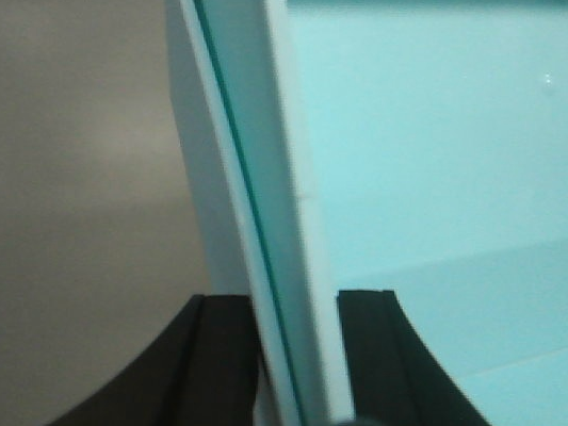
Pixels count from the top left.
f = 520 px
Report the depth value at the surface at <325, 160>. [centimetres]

approximately 20 centimetres

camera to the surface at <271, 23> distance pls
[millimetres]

approximately 85 millimetres

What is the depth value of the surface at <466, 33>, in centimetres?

approximately 22 centimetres

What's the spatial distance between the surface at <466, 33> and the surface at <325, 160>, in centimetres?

approximately 8 centimetres

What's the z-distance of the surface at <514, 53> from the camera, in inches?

approximately 9 inches

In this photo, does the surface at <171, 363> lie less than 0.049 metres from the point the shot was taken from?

nope

